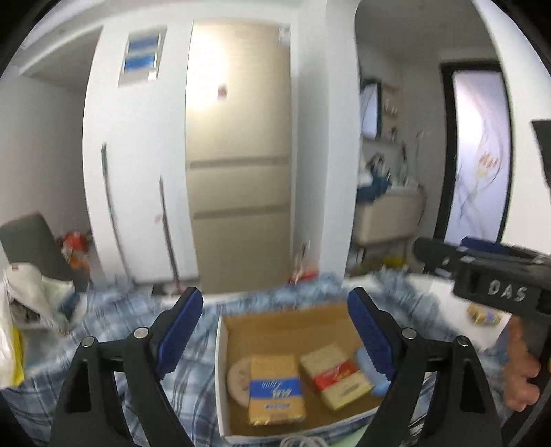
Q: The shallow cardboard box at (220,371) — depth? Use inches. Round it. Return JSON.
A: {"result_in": 8}
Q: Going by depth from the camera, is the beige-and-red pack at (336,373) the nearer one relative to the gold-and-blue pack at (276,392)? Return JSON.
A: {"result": false}
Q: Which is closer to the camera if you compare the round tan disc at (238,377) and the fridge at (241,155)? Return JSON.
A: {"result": "round tan disc"}
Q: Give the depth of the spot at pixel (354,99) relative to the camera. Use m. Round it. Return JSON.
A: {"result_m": 1.07}
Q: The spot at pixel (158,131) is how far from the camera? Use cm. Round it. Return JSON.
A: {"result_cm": 117}
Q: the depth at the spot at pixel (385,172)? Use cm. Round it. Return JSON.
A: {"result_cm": 181}
